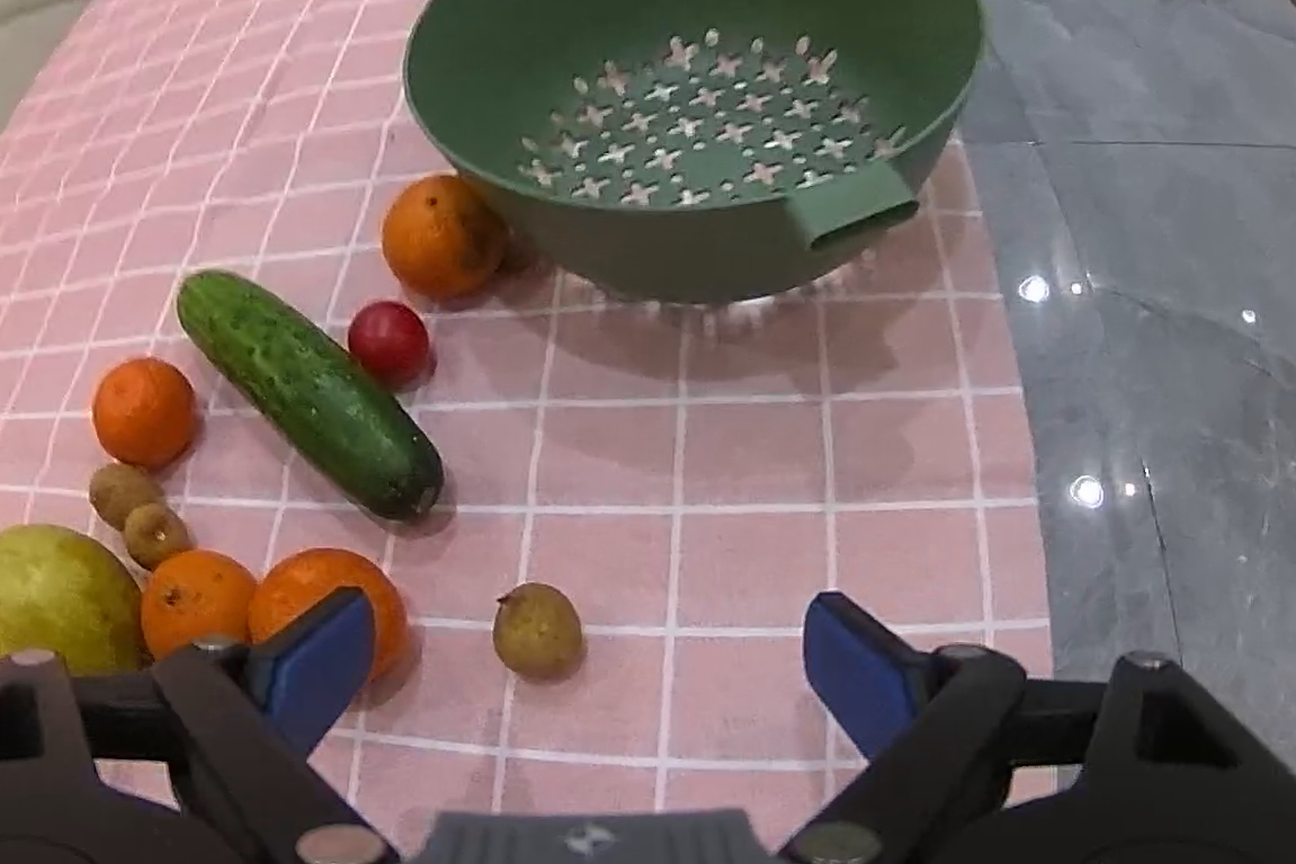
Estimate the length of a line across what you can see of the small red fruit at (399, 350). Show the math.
True size ≈ 3.4 cm
Opposite edges: (359, 310), (426, 377)
Size in the image = √((426 − 359)² + (377 − 310)²) = 95 px
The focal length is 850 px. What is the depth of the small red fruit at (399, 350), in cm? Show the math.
Distance from the camera = focal length × true size ÷ size in the image = 850 × 3.4 ÷ 95 = 30.4 cm
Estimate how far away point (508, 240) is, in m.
0.327
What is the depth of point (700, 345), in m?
0.287
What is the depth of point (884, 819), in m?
0.060
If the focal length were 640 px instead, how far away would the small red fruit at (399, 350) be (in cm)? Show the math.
Distance from the camera = focal length × true size ÷ size in the image = 640 × 3.4 ÷ 95 = 22.9 cm
